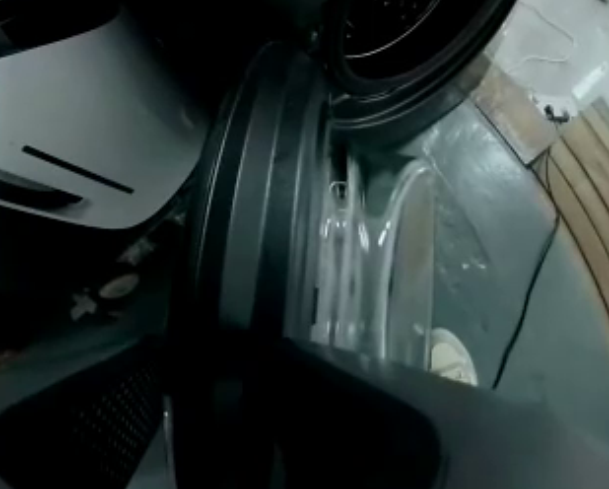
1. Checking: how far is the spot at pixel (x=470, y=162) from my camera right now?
30.7 inches.
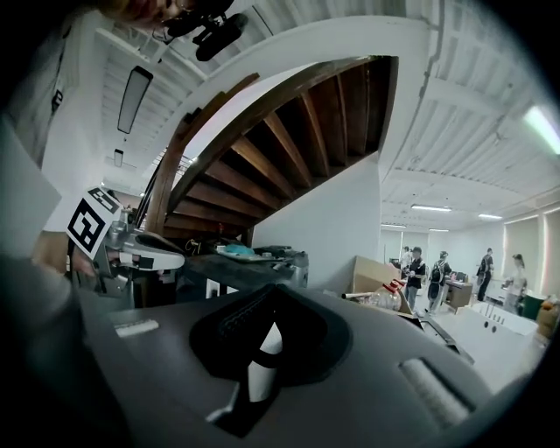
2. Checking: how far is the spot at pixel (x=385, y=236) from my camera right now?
170.0 inches.
